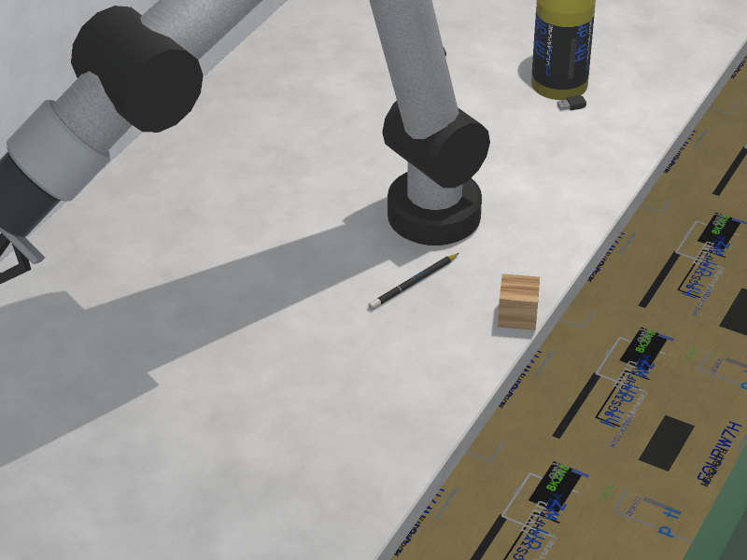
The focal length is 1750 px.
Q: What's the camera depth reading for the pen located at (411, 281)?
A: 1.81 metres.
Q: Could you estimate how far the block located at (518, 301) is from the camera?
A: I'd say 1.74 metres.
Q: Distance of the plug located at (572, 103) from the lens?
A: 2.04 metres or so.
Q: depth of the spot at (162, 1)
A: Depth: 1.46 metres.
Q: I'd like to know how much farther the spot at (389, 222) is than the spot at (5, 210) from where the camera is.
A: 0.43 metres, approximately.
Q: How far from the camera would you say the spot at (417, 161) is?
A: Maybe 1.80 metres.
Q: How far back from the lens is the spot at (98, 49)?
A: 1.44 metres.
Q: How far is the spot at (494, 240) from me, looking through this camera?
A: Approximately 1.87 metres.
